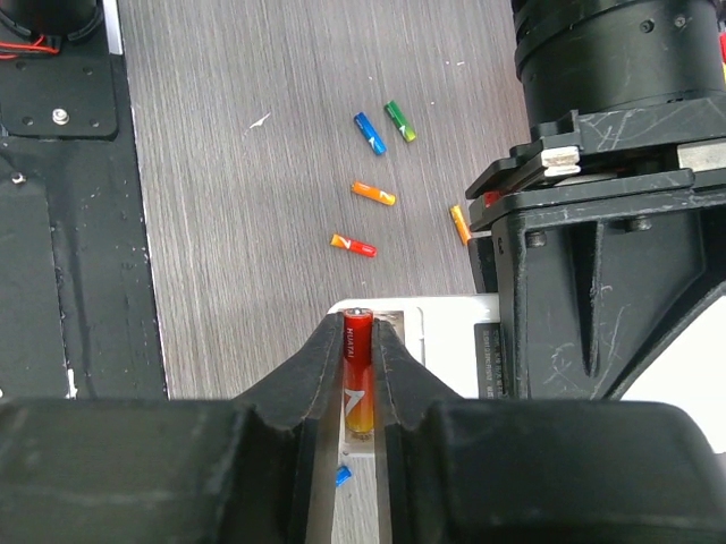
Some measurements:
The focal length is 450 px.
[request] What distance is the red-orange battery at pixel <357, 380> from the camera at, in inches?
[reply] 5.6 in
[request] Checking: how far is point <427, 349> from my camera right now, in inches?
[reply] 5.7 in
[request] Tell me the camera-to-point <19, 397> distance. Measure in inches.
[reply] 11.5 in
